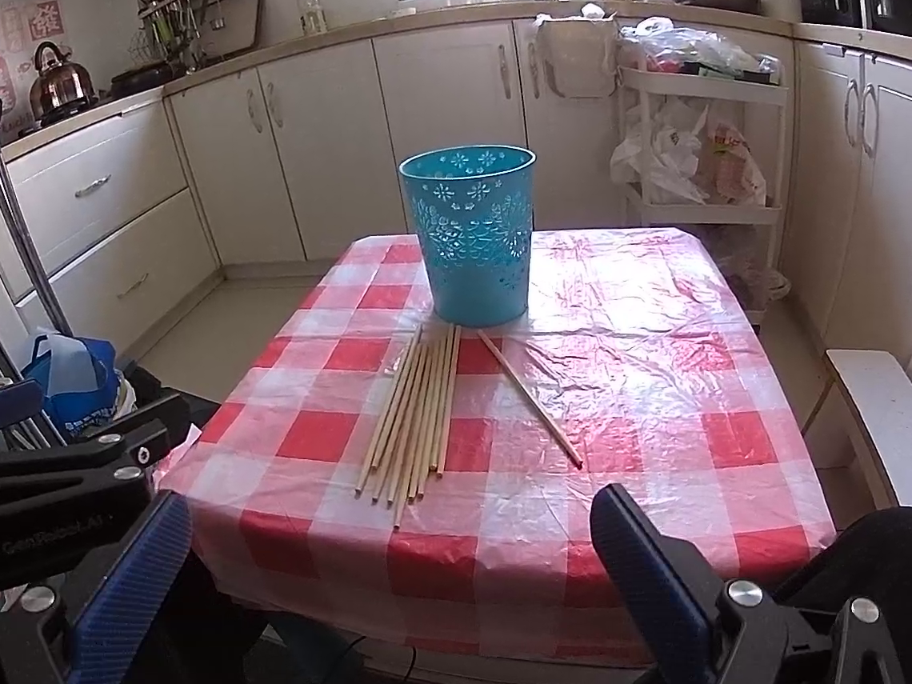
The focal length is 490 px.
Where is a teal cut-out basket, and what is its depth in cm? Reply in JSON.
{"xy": [470, 206], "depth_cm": 40.8}
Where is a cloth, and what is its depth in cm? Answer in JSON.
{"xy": [634, 343], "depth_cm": 42.4}
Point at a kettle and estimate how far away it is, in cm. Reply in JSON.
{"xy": [61, 90], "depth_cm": 119.5}
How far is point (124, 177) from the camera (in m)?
1.280
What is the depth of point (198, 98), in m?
1.345
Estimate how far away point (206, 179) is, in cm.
153.8
